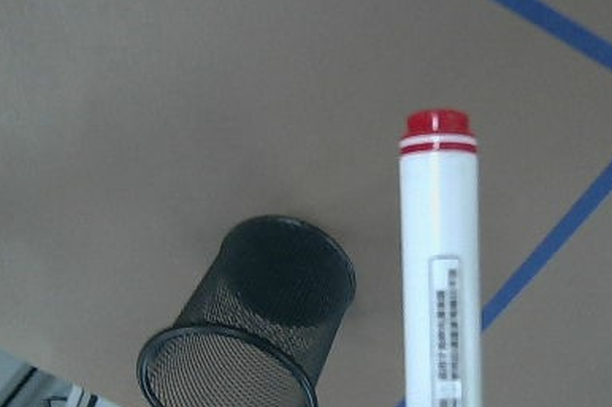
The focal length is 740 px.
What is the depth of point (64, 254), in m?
0.46
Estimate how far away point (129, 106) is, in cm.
38.6
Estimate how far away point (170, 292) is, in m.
0.46
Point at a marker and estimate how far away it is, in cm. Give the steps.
Pixel: (438, 141)
Endpoints: (406, 371), (479, 370)
Apparent size = sqrt((479 - 406)^2 + (371 - 370)^2) = 73 px
Physical size ≈ 1.3 cm
Depth = focal length * physical size / apparent size = 740 * 1.3 / 73 = 13.2 cm
